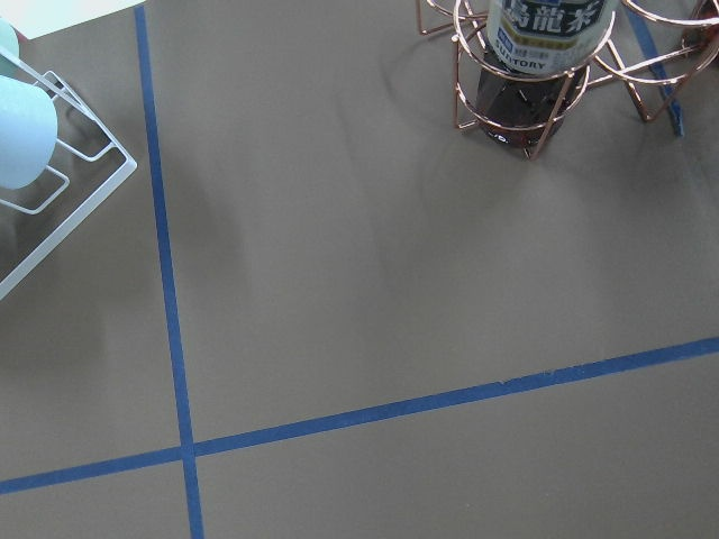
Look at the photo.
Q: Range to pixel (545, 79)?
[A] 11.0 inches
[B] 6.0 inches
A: A
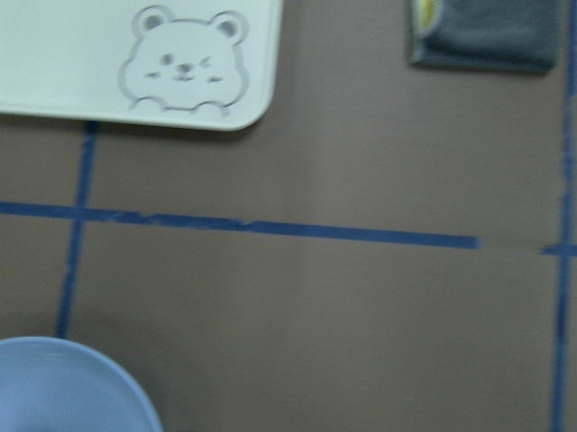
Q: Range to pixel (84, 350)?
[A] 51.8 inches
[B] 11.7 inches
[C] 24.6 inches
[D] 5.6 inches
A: B
